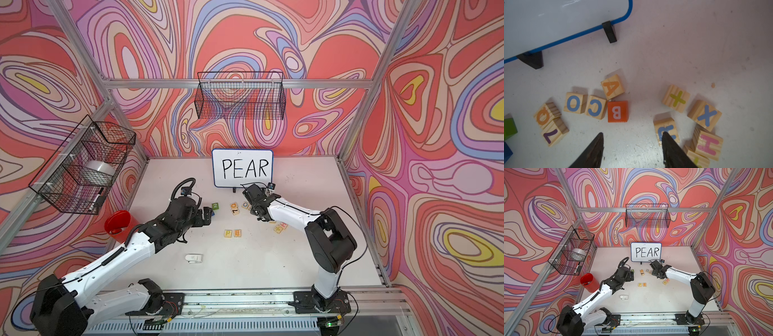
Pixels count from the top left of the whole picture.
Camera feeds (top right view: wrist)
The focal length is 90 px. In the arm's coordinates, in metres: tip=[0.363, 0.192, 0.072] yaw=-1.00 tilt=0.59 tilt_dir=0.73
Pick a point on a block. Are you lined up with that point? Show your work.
Block: at (612, 87)
Spot straight below the gripper: (639, 121)
Offset right in the image ~ -0.042 m
Offset up in the image ~ 0.052 m
Image right, in the arm's axes = (cos(yaw), sin(yaw)) = (cos(-1.00), sin(-1.00)) = (0.540, -0.841)
Image up, in the arm's axes = (-sin(yaw), cos(yaw)) = (0.841, 0.540)
Move = offset right * image right + offset up * image up = -0.042 * (0.540, -0.841) + 0.052 * (0.841, 0.540) = (0.021, 0.063) m
Target = tip + move = (0.363, 0.192) + (0.021, 0.063) = (0.384, 0.255) m
Length of the move = sqrt(0.021**2 + 0.063**2) = 0.066 m
Lined up (within 0.02 m)? 0.066 >= 0.02, so no
